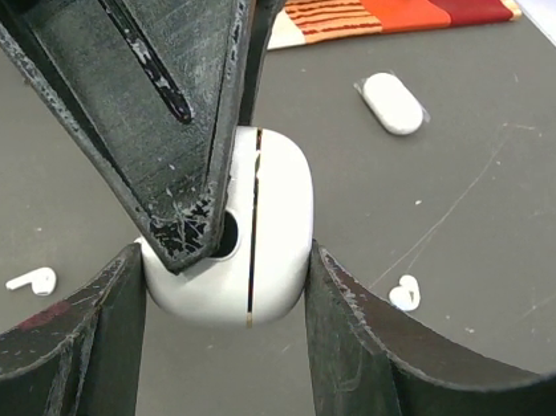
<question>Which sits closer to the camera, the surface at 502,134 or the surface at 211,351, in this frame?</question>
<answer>surface at 211,351</answer>
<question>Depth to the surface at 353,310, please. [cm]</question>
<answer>10.0</answer>
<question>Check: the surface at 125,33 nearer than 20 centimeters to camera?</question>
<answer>yes</answer>
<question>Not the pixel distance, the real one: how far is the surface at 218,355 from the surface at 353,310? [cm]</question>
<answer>27.2</answer>
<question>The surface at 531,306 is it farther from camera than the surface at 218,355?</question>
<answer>yes</answer>
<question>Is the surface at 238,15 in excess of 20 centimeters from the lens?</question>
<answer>no</answer>
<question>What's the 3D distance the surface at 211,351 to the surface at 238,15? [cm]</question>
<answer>28.0</answer>
